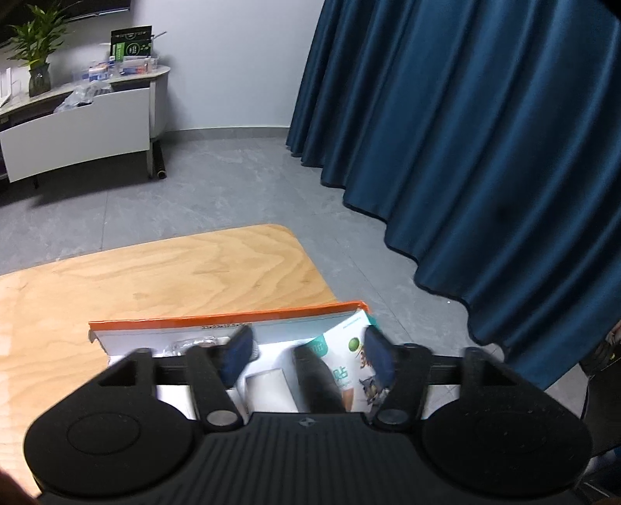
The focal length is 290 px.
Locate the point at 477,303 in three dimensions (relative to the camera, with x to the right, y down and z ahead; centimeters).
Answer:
(55.3, 12.0, 84.3)

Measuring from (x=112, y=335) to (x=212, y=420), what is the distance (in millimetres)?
178

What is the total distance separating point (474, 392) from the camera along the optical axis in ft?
0.21

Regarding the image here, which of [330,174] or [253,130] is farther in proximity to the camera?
[253,130]

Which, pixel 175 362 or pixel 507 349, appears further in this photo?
pixel 507 349

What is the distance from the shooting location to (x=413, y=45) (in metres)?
0.70

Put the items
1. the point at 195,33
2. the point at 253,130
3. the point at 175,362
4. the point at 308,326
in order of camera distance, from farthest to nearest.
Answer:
the point at 253,130, the point at 195,33, the point at 308,326, the point at 175,362

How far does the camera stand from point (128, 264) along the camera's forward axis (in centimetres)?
26.9

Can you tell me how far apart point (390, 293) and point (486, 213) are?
390mm

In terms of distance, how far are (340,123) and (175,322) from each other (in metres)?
1.14

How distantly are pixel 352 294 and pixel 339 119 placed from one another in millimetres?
755

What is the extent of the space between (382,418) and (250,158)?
1427 millimetres

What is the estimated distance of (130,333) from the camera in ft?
0.61

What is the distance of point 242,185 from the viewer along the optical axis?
1143 mm

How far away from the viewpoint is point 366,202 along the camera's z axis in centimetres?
114.5

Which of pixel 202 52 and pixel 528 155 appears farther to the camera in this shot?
pixel 202 52

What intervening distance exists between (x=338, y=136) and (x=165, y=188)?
733 mm

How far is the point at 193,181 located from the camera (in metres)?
1.09

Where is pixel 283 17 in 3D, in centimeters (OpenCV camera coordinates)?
(-12.5, -120.4, 101.3)

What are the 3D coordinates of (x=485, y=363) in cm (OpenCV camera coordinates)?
(5.8, 3.2, 8.0)

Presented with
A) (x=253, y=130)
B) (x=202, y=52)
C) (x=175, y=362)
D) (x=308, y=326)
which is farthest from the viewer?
(x=253, y=130)

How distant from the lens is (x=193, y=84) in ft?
3.68

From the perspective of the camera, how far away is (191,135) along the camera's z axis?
1.32m
